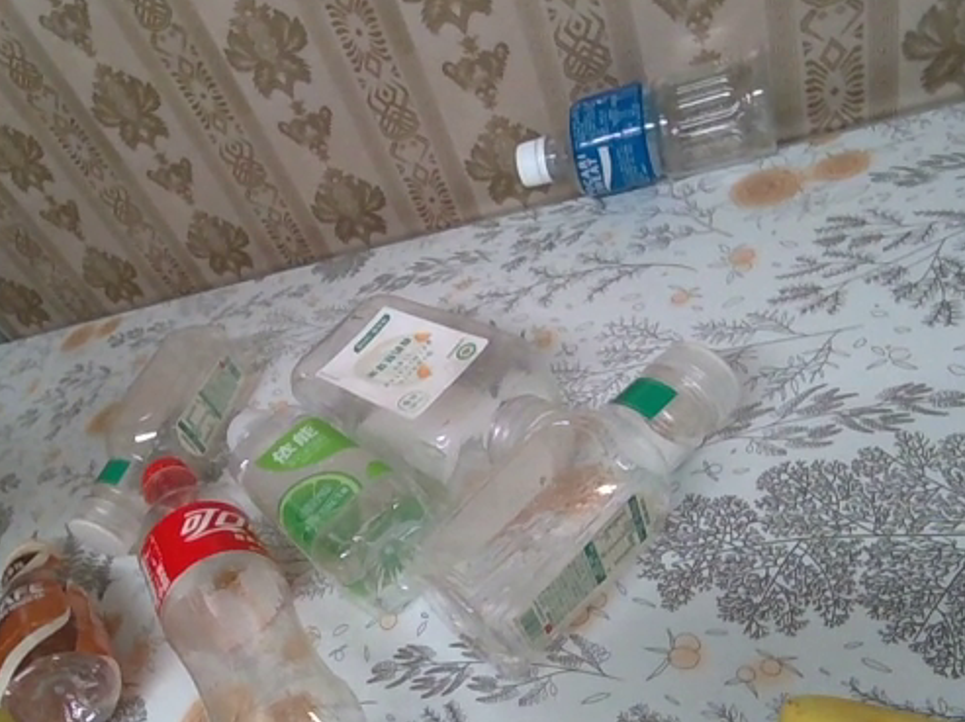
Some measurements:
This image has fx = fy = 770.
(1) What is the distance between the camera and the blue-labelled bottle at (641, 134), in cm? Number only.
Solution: 47.2
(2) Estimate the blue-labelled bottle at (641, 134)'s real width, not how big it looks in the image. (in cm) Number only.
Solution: 6.1
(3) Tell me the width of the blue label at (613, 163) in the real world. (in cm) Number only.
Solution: 4.4
